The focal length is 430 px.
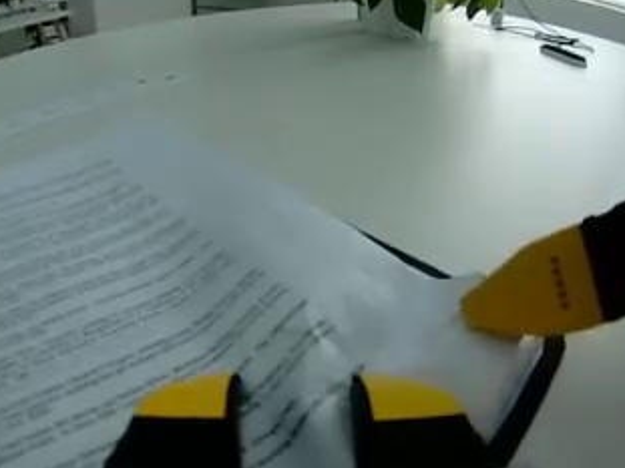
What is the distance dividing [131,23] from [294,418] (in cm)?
286.3

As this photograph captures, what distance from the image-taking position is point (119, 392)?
4.63 inches

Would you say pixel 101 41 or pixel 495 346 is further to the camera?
pixel 101 41

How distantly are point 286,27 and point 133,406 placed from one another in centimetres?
80.9

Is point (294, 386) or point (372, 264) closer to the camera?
point (294, 386)

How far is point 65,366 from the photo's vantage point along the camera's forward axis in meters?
0.122

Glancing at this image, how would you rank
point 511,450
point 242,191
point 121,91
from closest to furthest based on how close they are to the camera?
point 511,450 → point 242,191 → point 121,91

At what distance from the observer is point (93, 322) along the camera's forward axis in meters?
0.140

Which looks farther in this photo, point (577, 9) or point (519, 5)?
point (519, 5)

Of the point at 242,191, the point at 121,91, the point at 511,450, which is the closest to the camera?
the point at 511,450

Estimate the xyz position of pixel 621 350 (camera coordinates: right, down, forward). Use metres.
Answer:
(0.132, 0.054, 0.141)

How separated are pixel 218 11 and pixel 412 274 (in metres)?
3.687

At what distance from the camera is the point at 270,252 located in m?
0.180

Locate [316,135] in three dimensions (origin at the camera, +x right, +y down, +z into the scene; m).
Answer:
(0.003, -0.073, 0.310)

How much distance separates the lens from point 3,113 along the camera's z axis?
36.7cm

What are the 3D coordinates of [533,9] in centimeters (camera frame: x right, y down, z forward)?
(117.5, -113.1, 175.7)

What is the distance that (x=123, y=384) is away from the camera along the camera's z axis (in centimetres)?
12.0

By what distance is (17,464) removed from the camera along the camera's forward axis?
0.089 meters

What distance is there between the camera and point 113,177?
233mm

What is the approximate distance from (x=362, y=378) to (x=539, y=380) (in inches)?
2.95

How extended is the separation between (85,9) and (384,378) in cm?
292.2

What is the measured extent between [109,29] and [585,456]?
286.3cm

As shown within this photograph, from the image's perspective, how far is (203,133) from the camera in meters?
0.308
